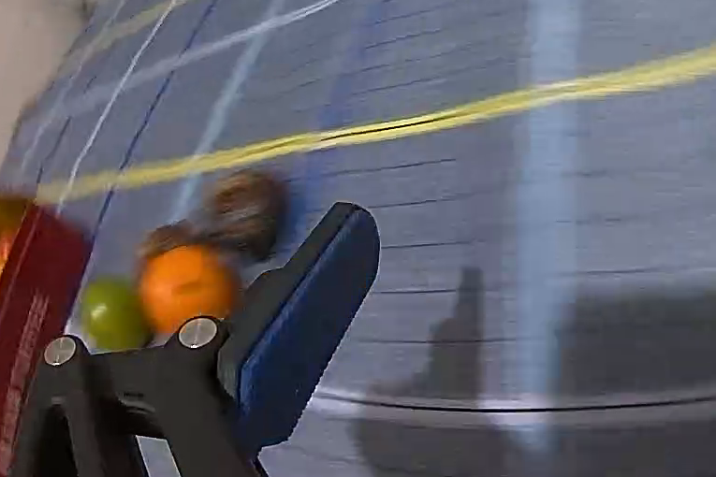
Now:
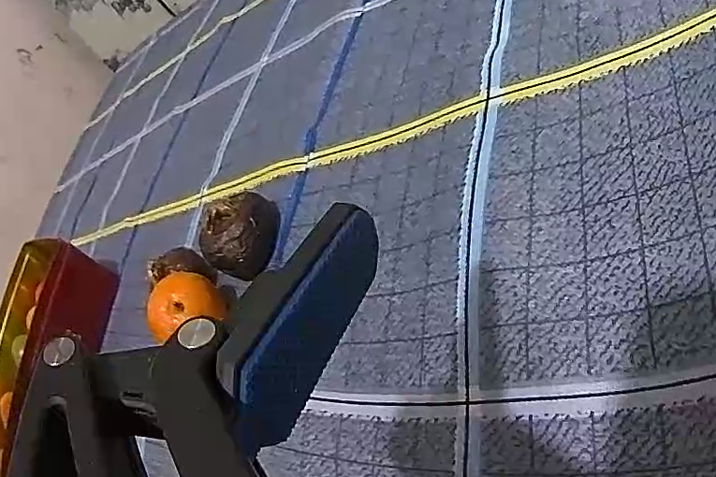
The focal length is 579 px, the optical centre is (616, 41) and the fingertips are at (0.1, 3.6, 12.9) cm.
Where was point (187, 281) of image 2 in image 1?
[192, 264]
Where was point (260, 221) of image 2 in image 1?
[275, 200]
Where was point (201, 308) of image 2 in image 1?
[208, 294]
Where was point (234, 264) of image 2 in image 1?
[246, 243]
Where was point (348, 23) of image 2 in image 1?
out of view
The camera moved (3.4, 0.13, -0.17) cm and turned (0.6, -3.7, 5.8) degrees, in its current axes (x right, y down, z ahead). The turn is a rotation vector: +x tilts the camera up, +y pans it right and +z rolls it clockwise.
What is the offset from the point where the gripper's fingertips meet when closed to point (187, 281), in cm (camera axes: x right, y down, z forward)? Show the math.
Match in image 1: (192, 264)
Lens distortion: too large to triangulate
Estimated depth ≈ 17.2 cm
Right of the camera ≈ -17.5 cm
Down from the camera ≈ 9.8 cm
Offset = (right, down, depth) − fingertips = (-17.5, 9.8, 17.2) − (0.1, 3.6, 12.9) = (-17.6, 6.2, 4.3) cm
Between the fingers? no
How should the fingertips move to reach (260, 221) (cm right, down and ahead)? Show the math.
Match in image 1: (275, 200)
Lens distortion: too large to triangulate
Estimated depth ≈ 20.3 cm
Right of the camera ≈ -15.1 cm
Down from the camera ≈ 7.7 cm
Offset = (right, down, depth) − fingertips = (-15.1, 7.7, 20.3) − (0.1, 3.6, 12.9) = (-15.2, 4.1, 7.4) cm
Between the fingers? no
